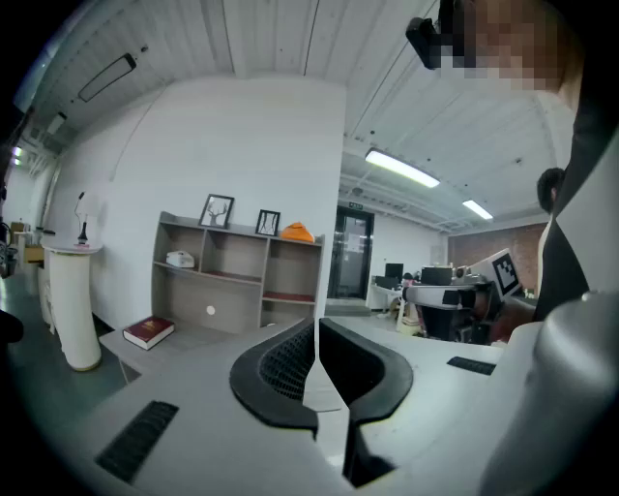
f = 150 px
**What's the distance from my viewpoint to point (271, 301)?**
75.8 centimeters

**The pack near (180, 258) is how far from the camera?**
57.2 centimeters

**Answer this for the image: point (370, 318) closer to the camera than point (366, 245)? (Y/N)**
Y

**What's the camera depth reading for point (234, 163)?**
76.3 centimeters

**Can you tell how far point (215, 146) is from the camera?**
74.4 centimeters

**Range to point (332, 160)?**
87.7 centimeters

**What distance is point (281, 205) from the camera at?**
79.8 centimeters

